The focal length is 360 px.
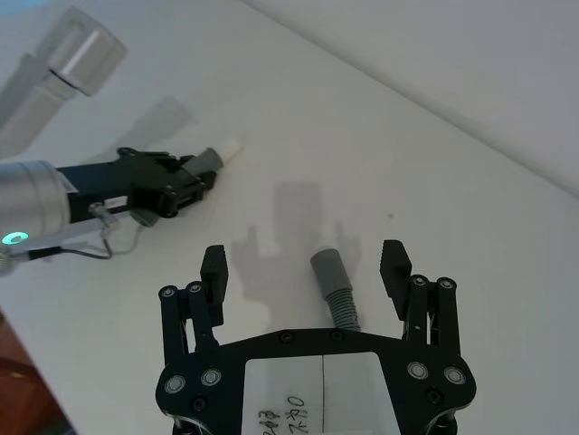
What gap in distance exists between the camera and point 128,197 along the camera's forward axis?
0.314 metres

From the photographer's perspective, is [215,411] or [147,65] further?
[147,65]

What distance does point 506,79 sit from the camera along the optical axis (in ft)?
1.181

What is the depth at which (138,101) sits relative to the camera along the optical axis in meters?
0.464

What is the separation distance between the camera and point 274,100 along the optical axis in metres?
0.448

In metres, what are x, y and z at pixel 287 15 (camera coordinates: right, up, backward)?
(-0.006, 0.284, -0.498)

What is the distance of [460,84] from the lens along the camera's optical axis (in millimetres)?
396

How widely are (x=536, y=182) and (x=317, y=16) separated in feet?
1.086

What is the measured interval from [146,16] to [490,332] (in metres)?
0.616

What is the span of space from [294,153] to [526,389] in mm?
310

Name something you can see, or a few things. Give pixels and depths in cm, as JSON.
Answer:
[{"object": "cuff", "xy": [326, 267], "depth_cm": 33.4}]

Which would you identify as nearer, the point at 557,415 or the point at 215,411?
the point at 215,411

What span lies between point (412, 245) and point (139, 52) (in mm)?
453

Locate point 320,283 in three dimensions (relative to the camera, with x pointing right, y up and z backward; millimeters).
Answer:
(27, -61, -329)

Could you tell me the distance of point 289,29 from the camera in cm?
51.4

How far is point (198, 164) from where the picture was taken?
37.9 cm

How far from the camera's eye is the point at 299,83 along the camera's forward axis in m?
0.461

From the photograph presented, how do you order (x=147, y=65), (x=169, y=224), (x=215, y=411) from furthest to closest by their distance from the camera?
1. (x=147, y=65)
2. (x=169, y=224)
3. (x=215, y=411)
